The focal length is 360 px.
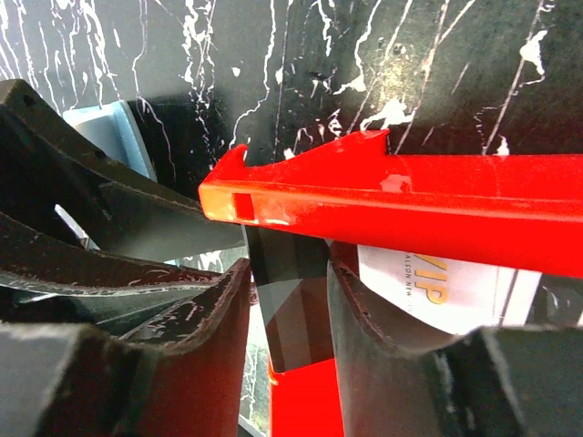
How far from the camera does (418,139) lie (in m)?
0.14

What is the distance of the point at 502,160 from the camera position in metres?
0.11

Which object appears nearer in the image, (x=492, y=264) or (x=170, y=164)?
(x=492, y=264)

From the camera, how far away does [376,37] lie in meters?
0.13

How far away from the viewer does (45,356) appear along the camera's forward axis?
1.29 inches

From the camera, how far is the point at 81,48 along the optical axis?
247 mm

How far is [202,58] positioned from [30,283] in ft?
0.44

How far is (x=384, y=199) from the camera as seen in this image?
76 mm

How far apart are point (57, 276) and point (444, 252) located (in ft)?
0.36

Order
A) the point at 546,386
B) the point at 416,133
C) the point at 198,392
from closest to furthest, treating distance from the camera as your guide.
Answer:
the point at 546,386, the point at 198,392, the point at 416,133

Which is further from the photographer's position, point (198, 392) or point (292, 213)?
point (292, 213)

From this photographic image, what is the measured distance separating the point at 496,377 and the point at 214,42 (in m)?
0.19

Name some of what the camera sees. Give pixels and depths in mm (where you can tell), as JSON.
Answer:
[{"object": "dark credit card", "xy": [293, 319], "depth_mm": 155}, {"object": "white card", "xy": [437, 284]}]

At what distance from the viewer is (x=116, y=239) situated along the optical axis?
173mm

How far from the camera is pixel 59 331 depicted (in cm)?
3.5

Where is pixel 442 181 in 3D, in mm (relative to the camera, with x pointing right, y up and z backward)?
(39, 11, -95)

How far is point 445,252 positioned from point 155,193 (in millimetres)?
133

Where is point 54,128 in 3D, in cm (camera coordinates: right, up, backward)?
(-9.5, 3.7, -14.0)
